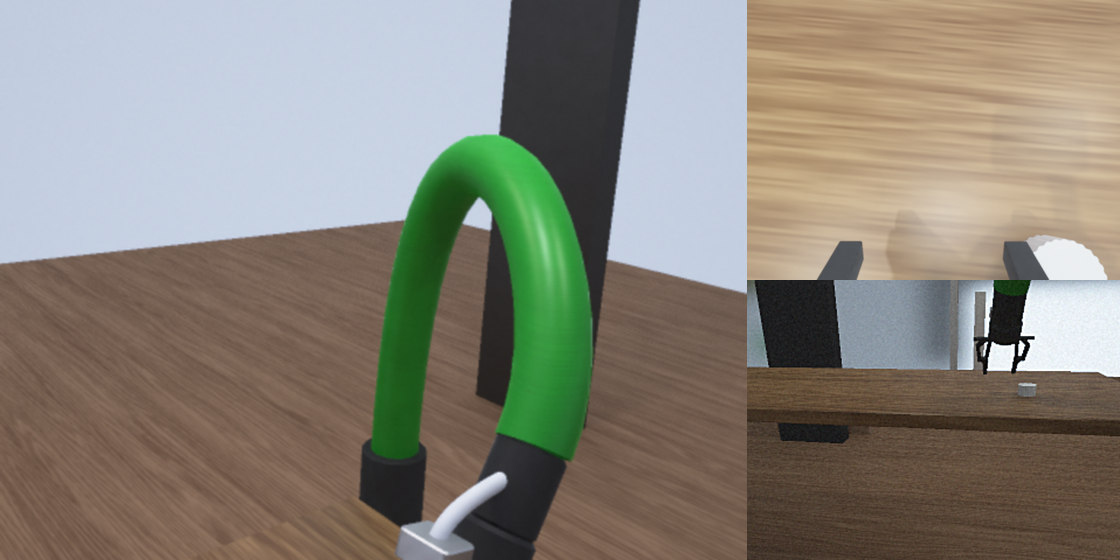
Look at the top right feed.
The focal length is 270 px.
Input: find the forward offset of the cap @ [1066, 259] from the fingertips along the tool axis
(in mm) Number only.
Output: 18
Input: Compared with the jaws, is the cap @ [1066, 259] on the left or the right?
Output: right
